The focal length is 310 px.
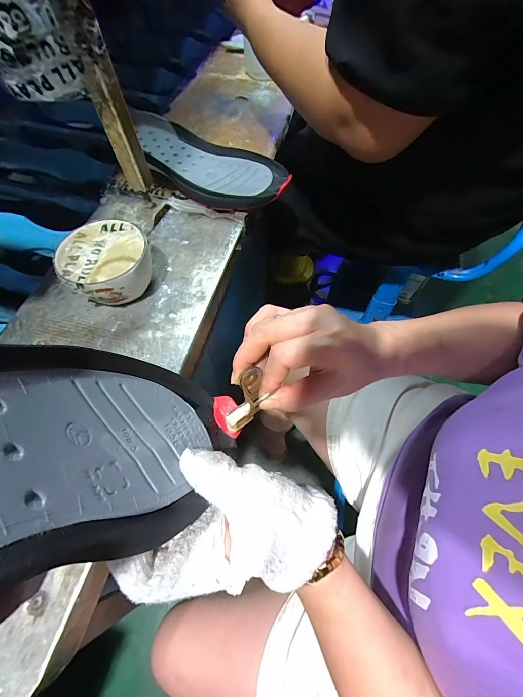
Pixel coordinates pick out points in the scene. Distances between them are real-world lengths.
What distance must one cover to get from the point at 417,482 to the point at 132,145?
521mm

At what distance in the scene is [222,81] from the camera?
696mm

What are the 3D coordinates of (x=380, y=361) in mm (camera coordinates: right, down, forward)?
(91, 10, 238)

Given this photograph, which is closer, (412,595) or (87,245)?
(412,595)

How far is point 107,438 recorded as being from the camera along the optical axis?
0.587ft

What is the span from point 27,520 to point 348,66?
0.396 meters

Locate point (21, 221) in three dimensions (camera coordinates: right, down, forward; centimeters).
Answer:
(-43.4, -23.0, 55.9)

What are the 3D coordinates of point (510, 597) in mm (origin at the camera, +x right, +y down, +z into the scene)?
(138, 138, 174)

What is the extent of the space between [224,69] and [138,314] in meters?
0.708

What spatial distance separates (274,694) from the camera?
33.8 centimetres

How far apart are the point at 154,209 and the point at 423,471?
50.0 cm

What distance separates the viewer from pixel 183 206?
0.491 meters

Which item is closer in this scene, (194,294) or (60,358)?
(60,358)

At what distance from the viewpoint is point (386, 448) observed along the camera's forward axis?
0.399m

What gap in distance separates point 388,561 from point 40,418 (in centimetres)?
32.0

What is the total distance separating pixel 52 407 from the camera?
0.524ft

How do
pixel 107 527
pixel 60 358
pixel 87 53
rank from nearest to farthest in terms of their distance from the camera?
1. pixel 107 527
2. pixel 60 358
3. pixel 87 53

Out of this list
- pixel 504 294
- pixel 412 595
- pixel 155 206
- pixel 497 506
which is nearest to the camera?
pixel 497 506

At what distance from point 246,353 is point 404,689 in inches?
9.32

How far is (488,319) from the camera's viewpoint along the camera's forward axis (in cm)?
29.5

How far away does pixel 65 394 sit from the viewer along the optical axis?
171mm

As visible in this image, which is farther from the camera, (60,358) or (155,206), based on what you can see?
(155,206)

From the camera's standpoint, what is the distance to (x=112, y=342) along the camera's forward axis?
15.13 inches
